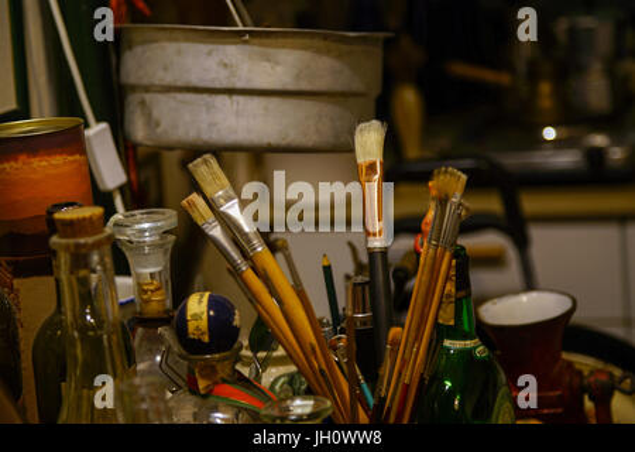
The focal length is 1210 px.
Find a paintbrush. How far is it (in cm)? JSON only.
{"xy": [267, 270], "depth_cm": 93.8}
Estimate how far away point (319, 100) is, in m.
1.190
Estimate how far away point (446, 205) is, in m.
0.936
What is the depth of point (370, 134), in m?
0.983
